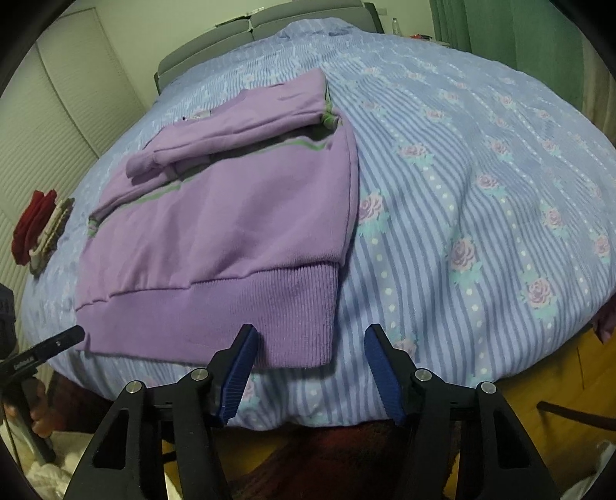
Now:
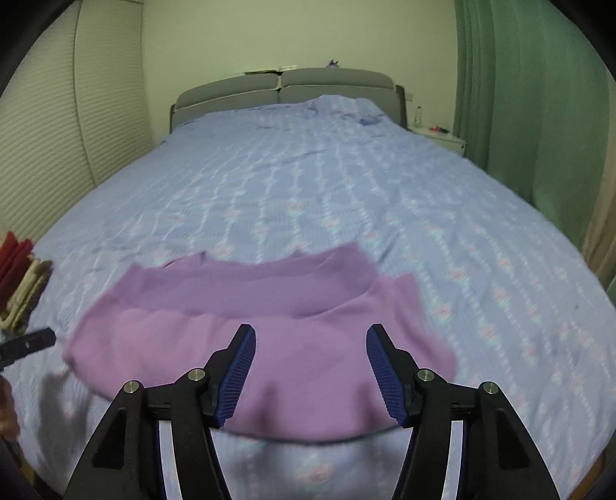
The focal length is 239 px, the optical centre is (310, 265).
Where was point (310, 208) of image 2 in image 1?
[261, 76]
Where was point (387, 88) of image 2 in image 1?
[356, 6]
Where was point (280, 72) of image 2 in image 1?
[248, 16]
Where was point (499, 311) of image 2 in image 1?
[412, 80]
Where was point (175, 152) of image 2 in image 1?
[166, 100]
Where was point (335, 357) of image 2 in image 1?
[256, 113]
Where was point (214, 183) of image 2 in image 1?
[195, 93]
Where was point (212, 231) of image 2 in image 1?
[191, 109]
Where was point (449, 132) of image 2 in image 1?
[432, 38]
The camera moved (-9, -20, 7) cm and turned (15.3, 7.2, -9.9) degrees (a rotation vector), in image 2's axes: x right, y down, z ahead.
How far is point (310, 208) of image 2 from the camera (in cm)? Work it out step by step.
In image 1: (261, 76)
Lens distortion: too large to triangulate
Depth ≈ 36.7 cm
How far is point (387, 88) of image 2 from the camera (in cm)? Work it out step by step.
In image 1: (356, 6)
Lens distortion: too large to triangulate
Depth ≈ 136.2 cm
